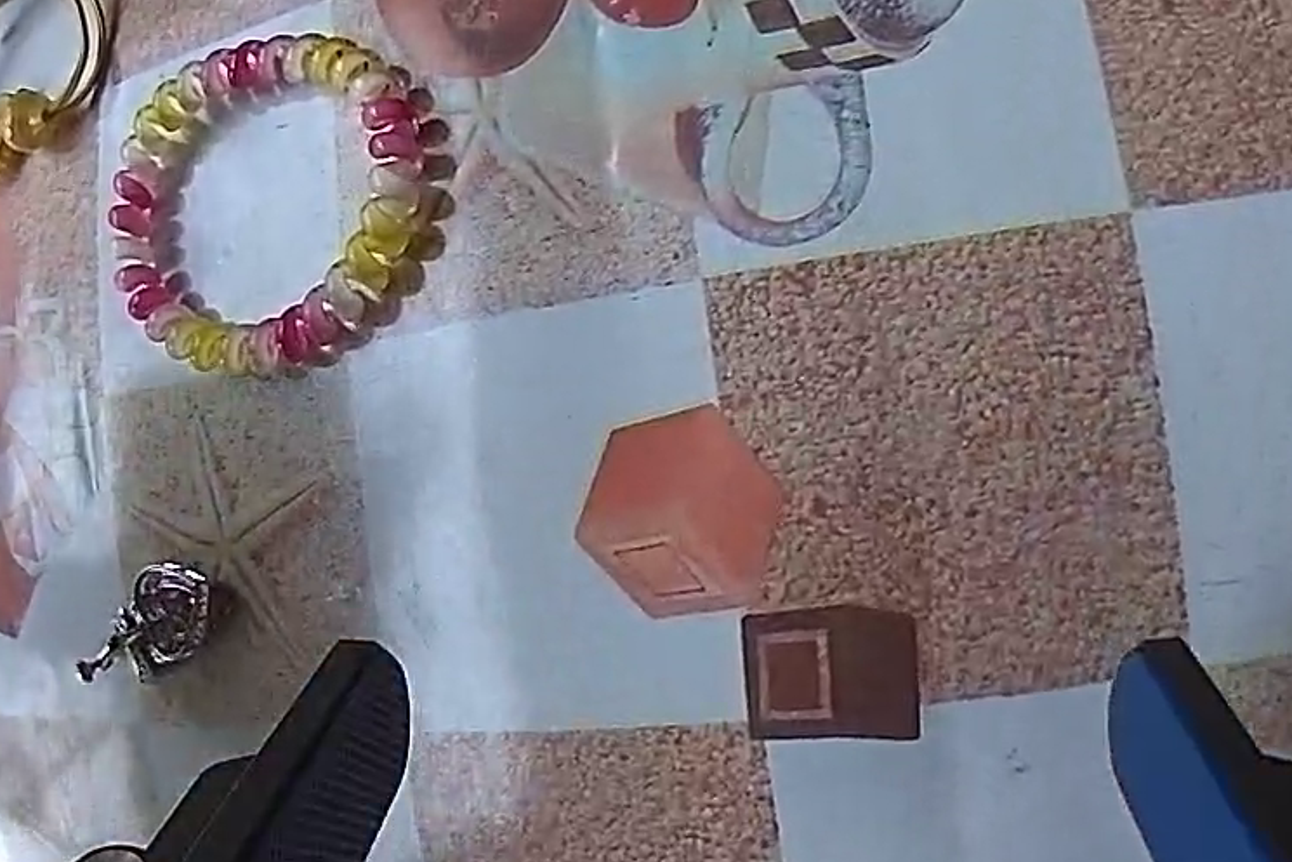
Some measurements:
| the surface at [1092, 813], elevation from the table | 0 mm |
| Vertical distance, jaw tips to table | 23 mm |
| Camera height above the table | 151 mm |
